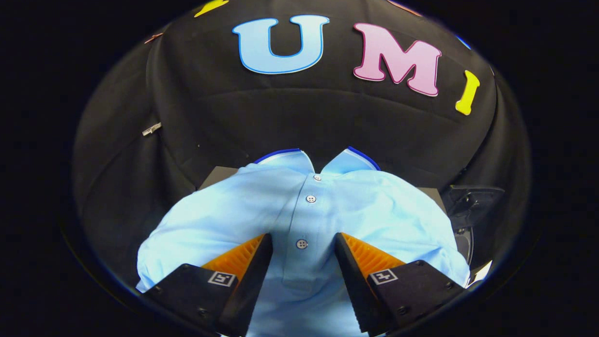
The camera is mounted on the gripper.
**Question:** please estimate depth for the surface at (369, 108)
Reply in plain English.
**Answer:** It's roughly 0.514m from the lens.

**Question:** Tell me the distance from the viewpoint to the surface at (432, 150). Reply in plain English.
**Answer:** I'd say 0.581m.

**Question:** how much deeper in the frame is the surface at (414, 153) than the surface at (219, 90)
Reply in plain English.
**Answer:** About 0.112m.

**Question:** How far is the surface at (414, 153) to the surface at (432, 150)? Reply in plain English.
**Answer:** Looks like 0.121m.

